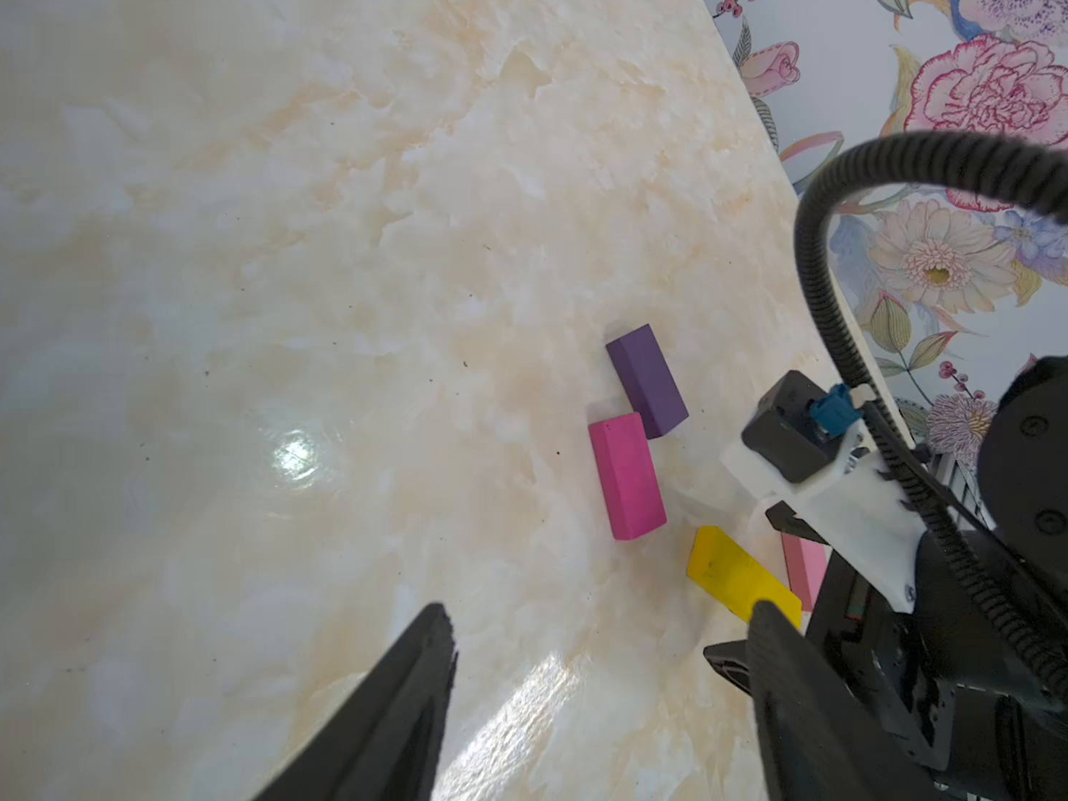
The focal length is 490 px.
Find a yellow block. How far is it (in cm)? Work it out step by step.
Pixel: (722, 568)
Endpoints: (725, 606), (761, 565)
Apparent span = √((761 − 725)² + (606 − 565)²) = 55 px
Physical span ≈ 3.4 cm
Distance = focal length × physical span ÷ apparent span = 490 × 3.4 ÷ 55 = 30.3 cm
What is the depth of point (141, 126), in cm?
18.3
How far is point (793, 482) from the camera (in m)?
0.192
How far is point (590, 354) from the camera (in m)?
0.287
